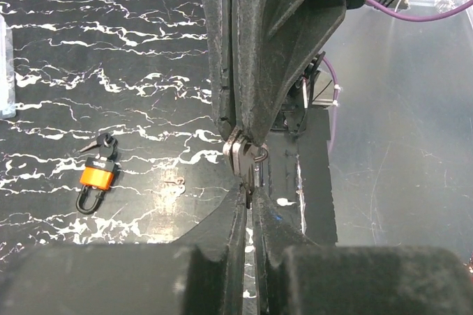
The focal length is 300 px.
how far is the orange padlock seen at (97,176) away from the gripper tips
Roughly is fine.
387 millimeters.
